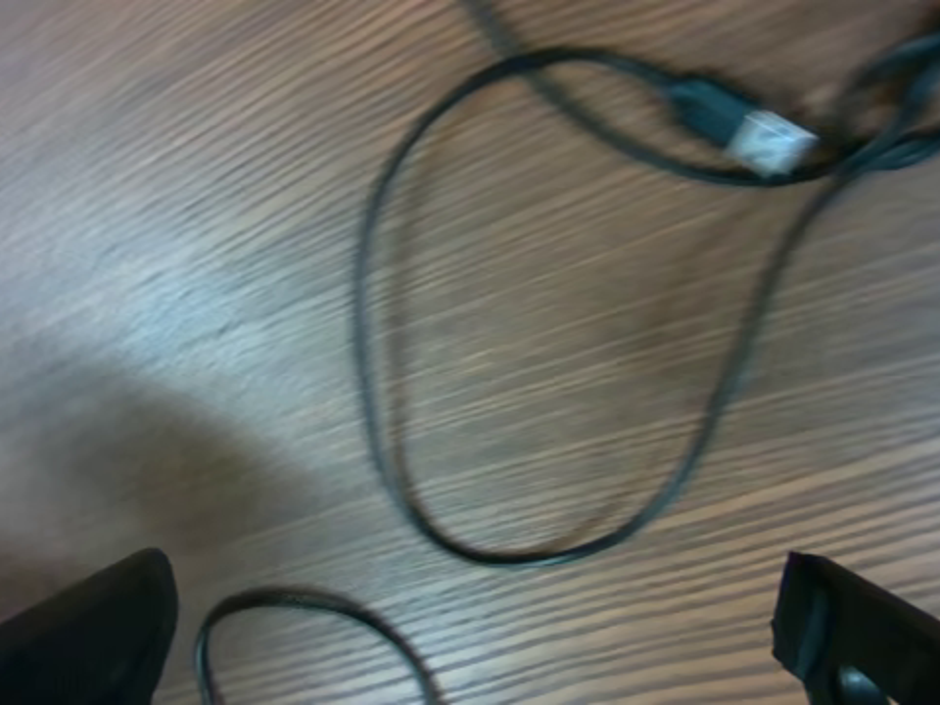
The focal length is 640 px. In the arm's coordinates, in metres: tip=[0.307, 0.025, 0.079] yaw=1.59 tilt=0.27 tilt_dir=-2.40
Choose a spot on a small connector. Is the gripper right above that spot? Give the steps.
Small connector: pixel (768, 143)
Going straight down, the gripper lands at: (544, 404)
Offset right in the image ≈ 0.051 m
Offset up in the image ≈ 0.069 m
Image right, in the arm's axes = (cos(yaw), sin(yaw)) = (cos(1.59), sin(1.59)) = (-0.019, 1.000)
Image up, in the arm's axes = (-sin(yaw), cos(yaw)) = (-1.000, -0.019)
Move = offset right × image right + offset up × image up = 0.051 × (-0.019, 1.000) + 0.069 × (-1.000, -0.019) = (-0.070, 0.050) m
Goal = tip + move = (0.307, 0.025) + (-0.070, 0.050) = (0.237, 0.075) m
Length of the move = √((-0.070)² + 0.050²) = 0.086 m
Lined up (within 0.02 m)? 0.086 ≥ 0.02, so no
